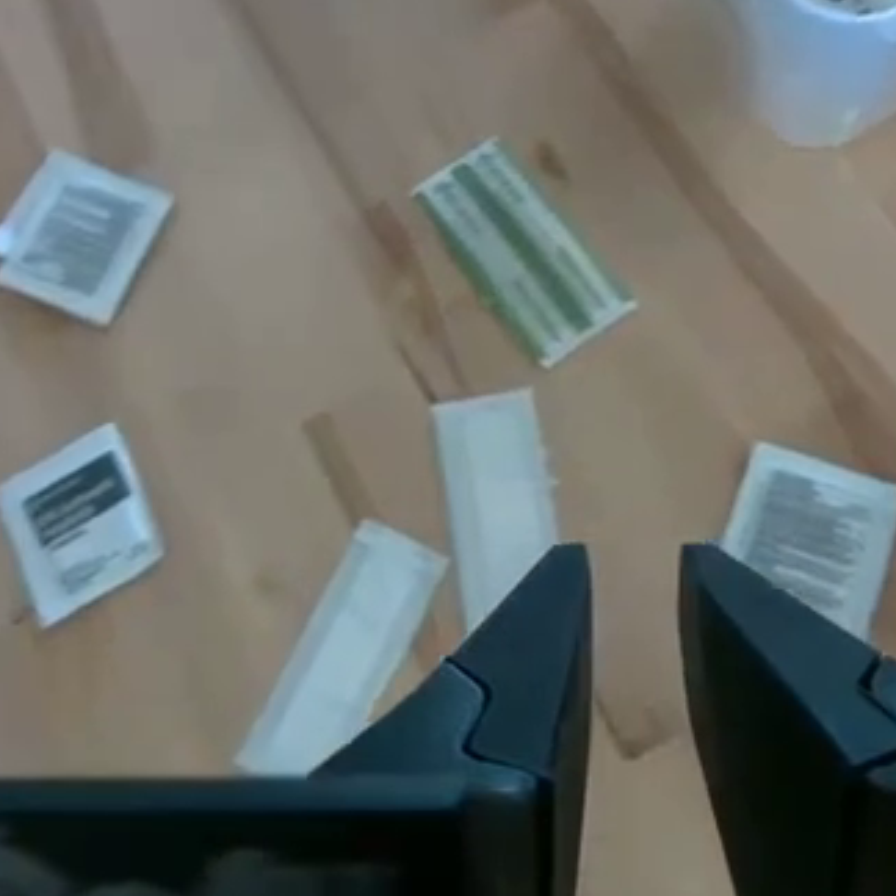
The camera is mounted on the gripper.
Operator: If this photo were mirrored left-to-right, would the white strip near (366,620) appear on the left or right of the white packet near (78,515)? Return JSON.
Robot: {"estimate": "left"}
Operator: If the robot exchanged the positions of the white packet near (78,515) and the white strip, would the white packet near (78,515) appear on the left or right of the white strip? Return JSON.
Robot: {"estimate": "right"}
